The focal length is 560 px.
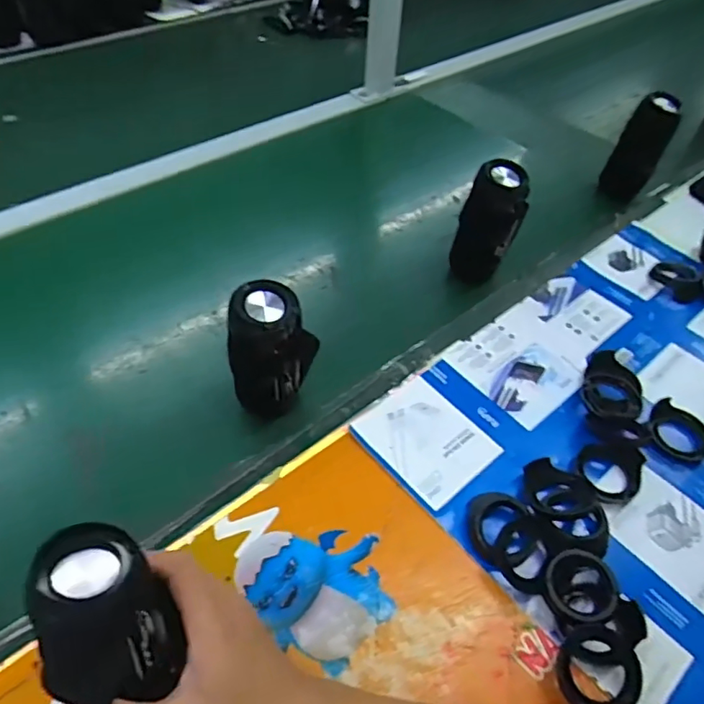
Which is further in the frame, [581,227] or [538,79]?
[538,79]

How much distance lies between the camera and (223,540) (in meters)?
0.486

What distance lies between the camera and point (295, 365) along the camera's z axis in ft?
1.784

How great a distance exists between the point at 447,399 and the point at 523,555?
170 millimetres

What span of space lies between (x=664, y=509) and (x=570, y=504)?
0.088m

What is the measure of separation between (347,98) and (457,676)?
0.974 meters

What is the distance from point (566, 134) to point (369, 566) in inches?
38.28

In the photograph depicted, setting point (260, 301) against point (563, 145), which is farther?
point (563, 145)

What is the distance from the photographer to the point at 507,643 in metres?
0.443

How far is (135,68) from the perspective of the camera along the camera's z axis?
132.9 cm

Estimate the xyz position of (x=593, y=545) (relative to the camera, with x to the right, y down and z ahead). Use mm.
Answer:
(211, 170, 489)

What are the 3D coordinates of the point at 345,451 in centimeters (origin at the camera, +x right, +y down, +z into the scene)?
(-0.6, 9.7, 54.3)

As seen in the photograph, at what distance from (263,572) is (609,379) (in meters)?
0.406

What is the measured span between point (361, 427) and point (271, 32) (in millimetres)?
1199

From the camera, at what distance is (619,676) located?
421 mm

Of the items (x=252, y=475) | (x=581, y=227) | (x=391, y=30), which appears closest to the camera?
(x=252, y=475)

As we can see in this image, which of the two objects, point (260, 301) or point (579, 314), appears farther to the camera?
point (579, 314)

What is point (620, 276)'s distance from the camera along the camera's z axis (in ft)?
2.482

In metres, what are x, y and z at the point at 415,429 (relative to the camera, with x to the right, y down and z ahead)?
(0.064, 0.078, 0.565)

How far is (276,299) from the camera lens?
0.490 m

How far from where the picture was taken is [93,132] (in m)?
1.360

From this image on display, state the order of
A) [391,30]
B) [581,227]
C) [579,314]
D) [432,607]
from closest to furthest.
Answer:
[432,607], [579,314], [581,227], [391,30]

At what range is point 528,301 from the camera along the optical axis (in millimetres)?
693
